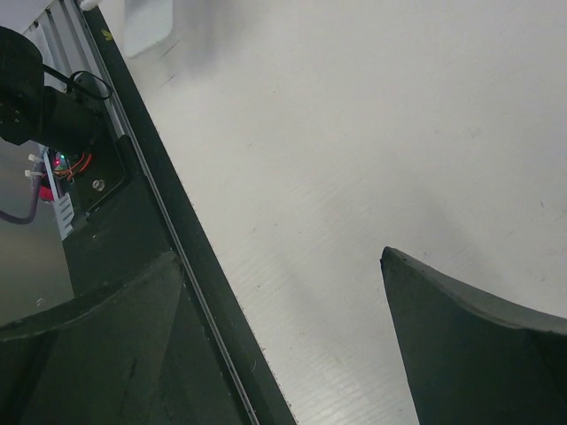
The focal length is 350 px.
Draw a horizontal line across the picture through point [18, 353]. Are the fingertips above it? Yes.
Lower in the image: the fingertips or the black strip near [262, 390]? The black strip near [262, 390] is lower in the image.
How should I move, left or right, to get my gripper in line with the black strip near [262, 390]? Left, that's it.
